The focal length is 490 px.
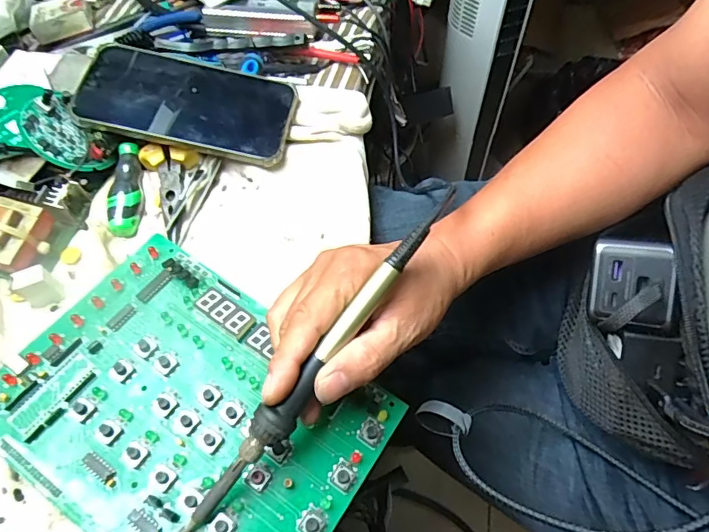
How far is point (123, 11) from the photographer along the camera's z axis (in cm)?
50.3

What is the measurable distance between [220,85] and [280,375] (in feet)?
0.83

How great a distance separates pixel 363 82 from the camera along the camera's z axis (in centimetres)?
48.2

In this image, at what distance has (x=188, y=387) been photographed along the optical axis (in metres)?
0.30

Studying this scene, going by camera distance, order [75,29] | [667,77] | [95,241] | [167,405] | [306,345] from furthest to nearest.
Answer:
[75,29] → [95,241] → [667,77] → [167,405] → [306,345]

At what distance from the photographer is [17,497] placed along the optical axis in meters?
0.28

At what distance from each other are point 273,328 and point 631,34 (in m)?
1.38

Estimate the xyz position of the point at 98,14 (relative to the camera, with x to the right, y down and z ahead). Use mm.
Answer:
(-265, -260, 505)

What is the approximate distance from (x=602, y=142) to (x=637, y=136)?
2.3 cm

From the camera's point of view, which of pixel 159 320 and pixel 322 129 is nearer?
pixel 159 320

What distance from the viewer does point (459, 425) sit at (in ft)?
1.06

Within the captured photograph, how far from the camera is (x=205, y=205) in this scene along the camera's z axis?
37.3cm

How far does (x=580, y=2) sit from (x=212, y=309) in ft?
4.66

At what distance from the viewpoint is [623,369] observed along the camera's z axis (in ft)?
1.03

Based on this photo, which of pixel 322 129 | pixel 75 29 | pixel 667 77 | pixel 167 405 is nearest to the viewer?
pixel 167 405

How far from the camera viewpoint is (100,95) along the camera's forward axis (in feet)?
1.22

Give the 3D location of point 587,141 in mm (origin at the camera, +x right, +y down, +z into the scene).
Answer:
(161, -86, 338)

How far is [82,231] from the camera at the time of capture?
375 mm

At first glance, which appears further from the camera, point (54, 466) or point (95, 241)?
point (95, 241)

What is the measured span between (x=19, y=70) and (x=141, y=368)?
273mm

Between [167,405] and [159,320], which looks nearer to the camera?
[167,405]

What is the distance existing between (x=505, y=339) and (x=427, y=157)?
2.408 feet

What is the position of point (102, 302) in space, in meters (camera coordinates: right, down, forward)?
(-0.167, 0.024, 0.324)
